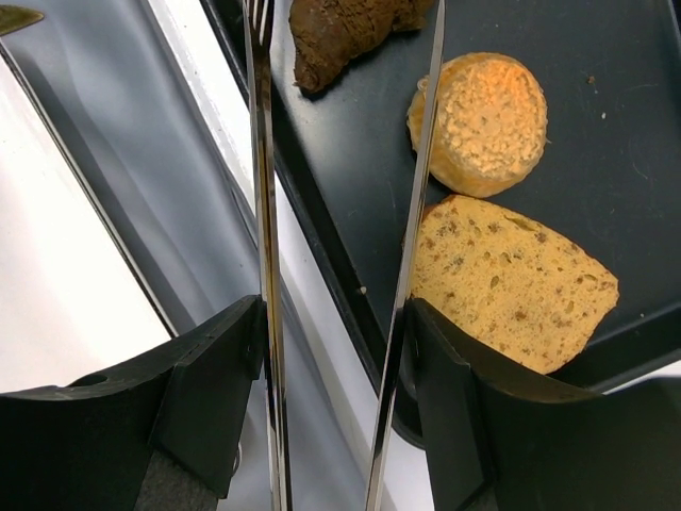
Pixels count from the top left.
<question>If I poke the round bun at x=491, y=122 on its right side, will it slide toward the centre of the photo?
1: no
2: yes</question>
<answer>2</answer>
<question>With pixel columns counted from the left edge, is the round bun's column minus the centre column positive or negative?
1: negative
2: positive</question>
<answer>2</answer>
